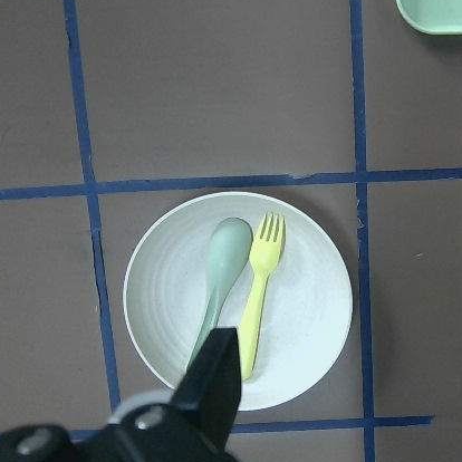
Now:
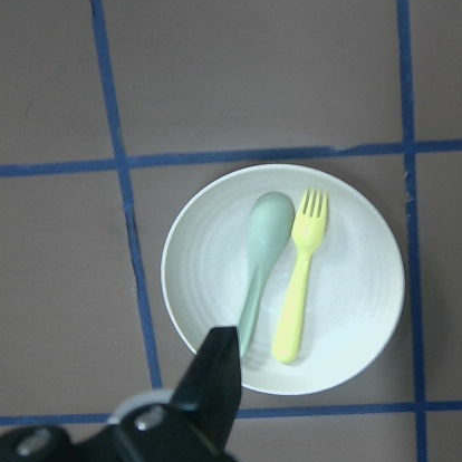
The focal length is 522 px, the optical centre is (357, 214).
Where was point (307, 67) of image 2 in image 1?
[266, 103]
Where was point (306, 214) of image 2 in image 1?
[263, 239]
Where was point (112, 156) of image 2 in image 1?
[82, 182]
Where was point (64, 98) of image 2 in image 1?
[36, 126]
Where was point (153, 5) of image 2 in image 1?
[124, 43]
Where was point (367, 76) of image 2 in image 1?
[322, 112]
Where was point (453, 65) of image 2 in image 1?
[400, 103]
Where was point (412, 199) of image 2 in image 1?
[363, 225]
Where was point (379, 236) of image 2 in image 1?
[332, 259]
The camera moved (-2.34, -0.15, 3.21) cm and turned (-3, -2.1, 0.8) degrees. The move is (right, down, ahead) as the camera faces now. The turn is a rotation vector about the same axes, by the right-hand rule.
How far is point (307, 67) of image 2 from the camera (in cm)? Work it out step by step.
Same point in image 1: (266, 103)
Lens distortion: small
With the camera's turn undone = (266, 103) rotated by (3, 2.1, -0.8) degrees = (283, 76)
Shift in x = 283 − 307 = -24 px
Pixels from centre = 283 − 357 = -74 px
Depth = (focal length × move right − pixels from centre × move ahead) / shift = (522 × (-2.34) − (-74) × 3.21) / (-24) = (-1221.48 − (-237.54)) / (-24) = -983.94 / (-24) = 41.0 cm
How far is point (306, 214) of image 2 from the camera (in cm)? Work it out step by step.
Same point in image 1: (263, 239)
Lens distortion: small
With the camera's turn undone = (263, 239) rotated by (3, 2.1, -0.8) degrees = (283, 213)
Shift in x = 283 − 306 = -23 px
Pixels from centre = 283 − 357 = -74 px
Depth = (focal length × move right − pixels from centre × move ahead) / shift = (522 × (-2.34) − (-74) × 3.21) / (-23) = (-1221.48 − (-237.54)) / (-23) = -983.94 / (-23) = 42.8 cm
